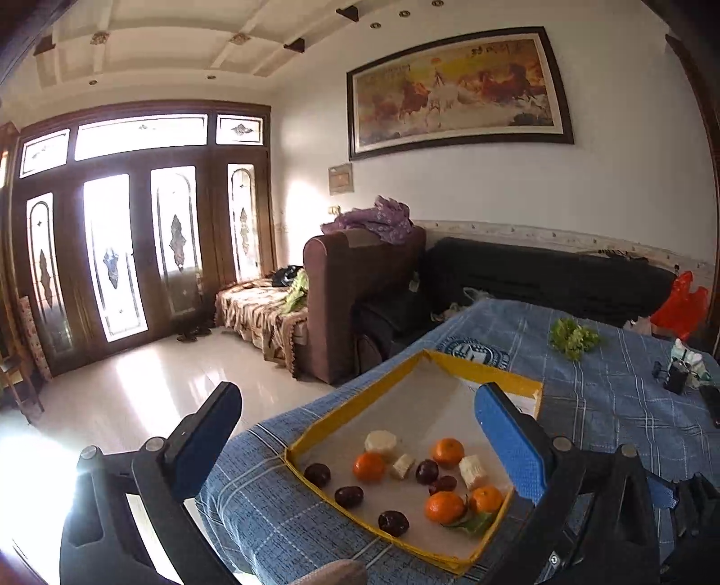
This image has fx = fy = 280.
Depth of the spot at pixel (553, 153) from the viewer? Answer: 1.264 metres
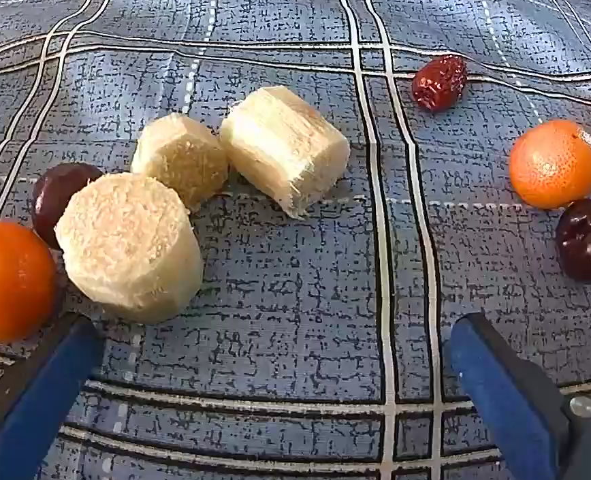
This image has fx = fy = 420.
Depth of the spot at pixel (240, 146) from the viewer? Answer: 0.125 metres
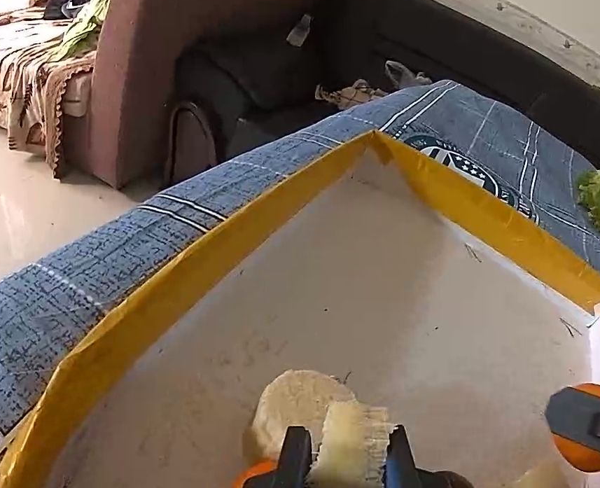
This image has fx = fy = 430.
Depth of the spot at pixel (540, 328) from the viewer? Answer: 0.257 metres
